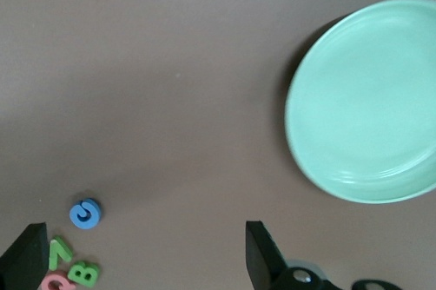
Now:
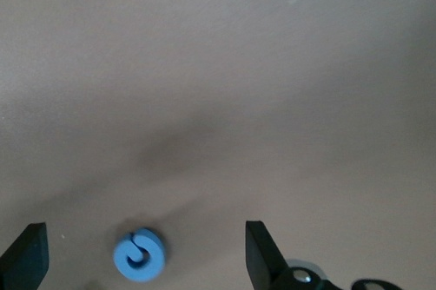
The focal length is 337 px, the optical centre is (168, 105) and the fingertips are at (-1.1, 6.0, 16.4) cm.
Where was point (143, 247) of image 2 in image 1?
[87, 209]
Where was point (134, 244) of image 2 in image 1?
[82, 207]
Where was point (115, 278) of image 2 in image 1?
[71, 226]
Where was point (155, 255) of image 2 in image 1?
[94, 214]
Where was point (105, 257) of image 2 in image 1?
[65, 213]
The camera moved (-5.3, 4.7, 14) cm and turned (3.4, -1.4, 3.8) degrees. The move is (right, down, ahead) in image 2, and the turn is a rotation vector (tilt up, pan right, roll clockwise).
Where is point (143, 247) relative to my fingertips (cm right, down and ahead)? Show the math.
Same point in image 1: (87, 209)
Lens distortion: small
Corrected for the turn = (87, 209) rotated by (-3.4, 1.4, -3.8) degrees = (102, 236)
Parallax in x = 102 − 143 = -41 px
Pixels from centre = 102 − 168 = -66 px
Depth = (focal length × move right − pixels from centre × move ahead) / parallax = (337 × (-5.3) − (-66) × 14) / (-41) = (-1786.1 − (-924)) / (-41) = -862.1 / (-41) = 21.0 cm
Right of the camera = (x − centre x) × depth / focal length = (143 − 168) × 21.0 / 337 = -1.6 cm
Down from the camera = (y − centre y) × depth / focal length = (247 − 105) × 21.0 / 337 = 8.8 cm
From the fingertips = (right, down, depth) − fingertips = (-1.6, 8.8, 21.0) − (-1.1, 6.0, 16.4) = (-0.5, 2.8, 4.6) cm
Is that point where the fingertips would close? no
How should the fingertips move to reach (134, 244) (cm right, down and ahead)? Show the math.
Same point in image 1: (82, 207)
Lens distortion: small
Corrected for the turn = (82, 207) rotated by (-3.4, 1.4, -3.8) degrees = (97, 234)
Parallax in x = 97 − 134 = -37 px
Pixels from centre = 97 − 168 = -71 px
Depth = (focal length × move right − pixels from centre × move ahead) / parallax = (337 × (-5.3) − (-71) × 14) / (-37) = (-1786.1 − (-994)) / (-37) = -792.1 / (-37) = 21.4 cm
Right of the camera = (x − centre x) × depth / focal length = (134 − 168) × 21.4 / 337 = -2.2 cm
Down from the camera = (y − centre y) × depth / focal length = (244 − 105) × 21.4 / 337 = 8.8 cm
From the fingertips = (right, down, depth) − fingertips = (-2.2, 8.8, 21.4) − (-1.1, 6.0, 16.4) = (-1.1, 2.8, 5.0) cm
Is that point where the fingertips would close? no
